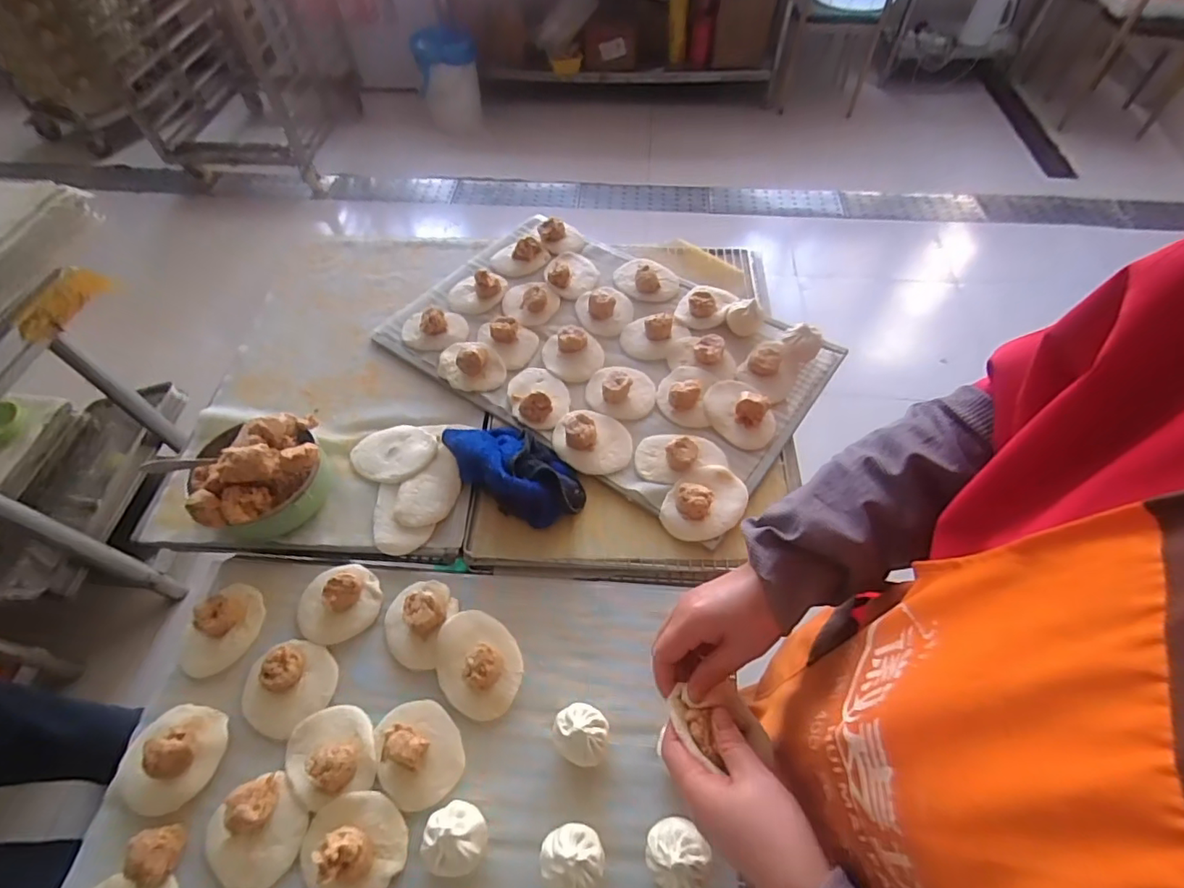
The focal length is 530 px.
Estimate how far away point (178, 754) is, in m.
0.483
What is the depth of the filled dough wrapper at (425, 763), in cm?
51.0
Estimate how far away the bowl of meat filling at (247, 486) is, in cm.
62.9
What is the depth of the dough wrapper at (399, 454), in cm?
70.3
